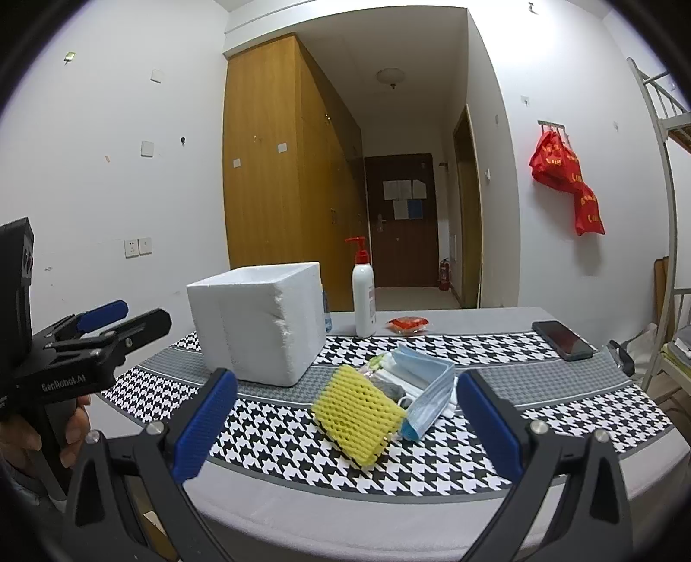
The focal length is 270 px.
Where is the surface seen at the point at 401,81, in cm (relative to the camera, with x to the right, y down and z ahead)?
(57.5, -221.4, 204.4)

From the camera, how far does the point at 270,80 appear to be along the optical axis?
1.339 m

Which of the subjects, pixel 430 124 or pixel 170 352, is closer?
pixel 170 352

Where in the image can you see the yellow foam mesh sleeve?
(356, 415)

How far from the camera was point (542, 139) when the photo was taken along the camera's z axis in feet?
3.076

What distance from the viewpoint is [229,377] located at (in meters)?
0.102

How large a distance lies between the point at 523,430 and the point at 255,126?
1941mm

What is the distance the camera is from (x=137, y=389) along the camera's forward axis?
0.344 metres

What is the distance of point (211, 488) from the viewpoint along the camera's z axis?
18.2 cm

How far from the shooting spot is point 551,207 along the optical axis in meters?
1.067

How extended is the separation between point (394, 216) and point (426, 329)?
3517 millimetres

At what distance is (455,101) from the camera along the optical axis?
6.573ft

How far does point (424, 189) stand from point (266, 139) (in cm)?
275.2

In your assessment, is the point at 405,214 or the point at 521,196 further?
the point at 405,214

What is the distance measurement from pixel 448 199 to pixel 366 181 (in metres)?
1.247

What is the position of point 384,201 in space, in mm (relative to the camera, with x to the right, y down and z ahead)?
(571, -1393, 3771)

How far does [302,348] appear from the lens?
40.3 cm

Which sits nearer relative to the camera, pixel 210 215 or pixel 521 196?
pixel 521 196
